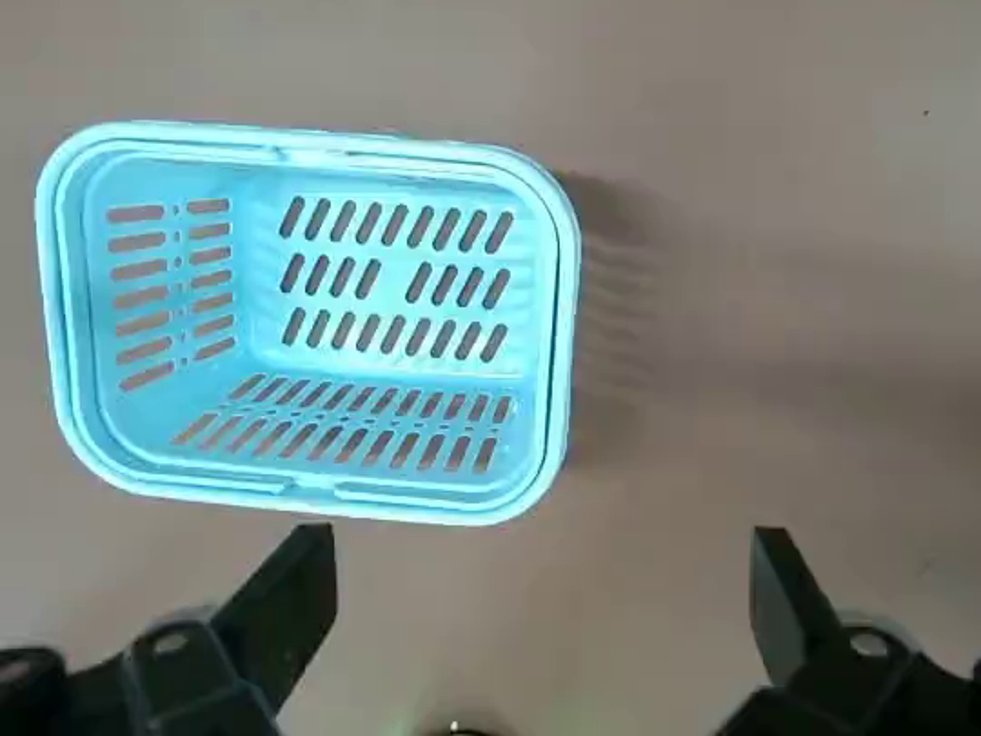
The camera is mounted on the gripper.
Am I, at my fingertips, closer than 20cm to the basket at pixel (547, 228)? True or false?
false
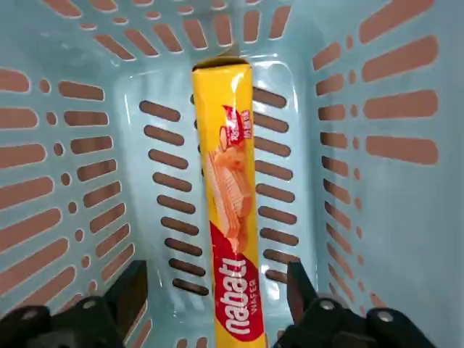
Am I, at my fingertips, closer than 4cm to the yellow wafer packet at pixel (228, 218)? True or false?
true
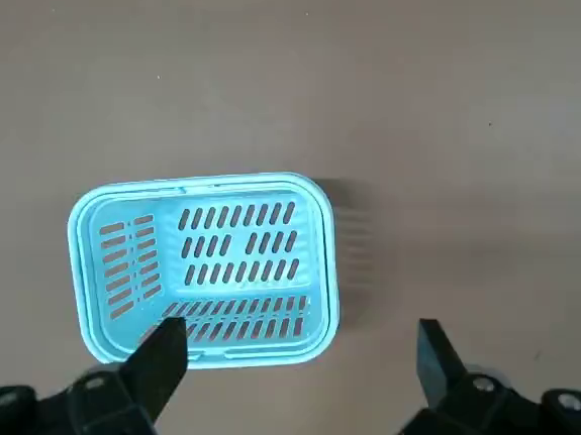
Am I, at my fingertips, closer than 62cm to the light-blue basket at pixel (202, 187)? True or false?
true
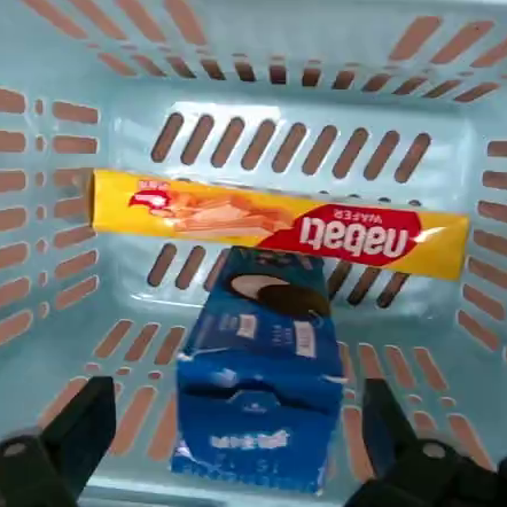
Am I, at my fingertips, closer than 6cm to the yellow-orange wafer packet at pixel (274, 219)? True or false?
false
